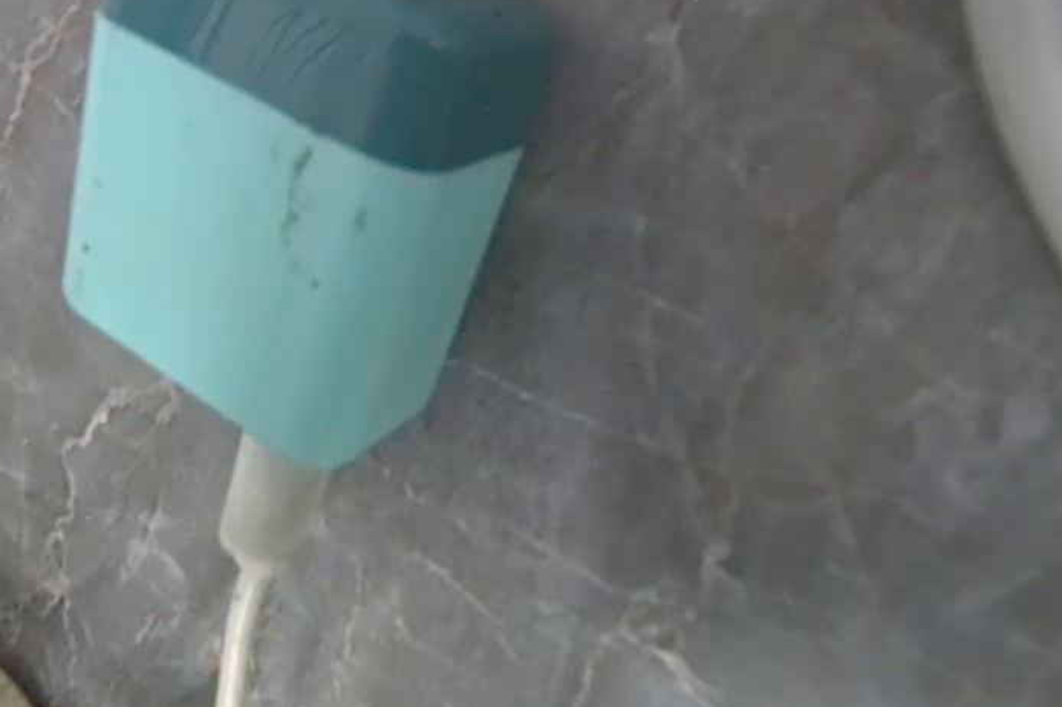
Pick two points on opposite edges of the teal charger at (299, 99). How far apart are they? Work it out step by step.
Real size ≈ 4.8 cm
Opposite edges: (94, 31), (515, 171)
Size in the image = √((515 - 94)² + (171 - 31)²) = 444 px
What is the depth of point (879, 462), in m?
0.105
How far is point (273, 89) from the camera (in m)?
0.102
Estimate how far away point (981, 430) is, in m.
0.100
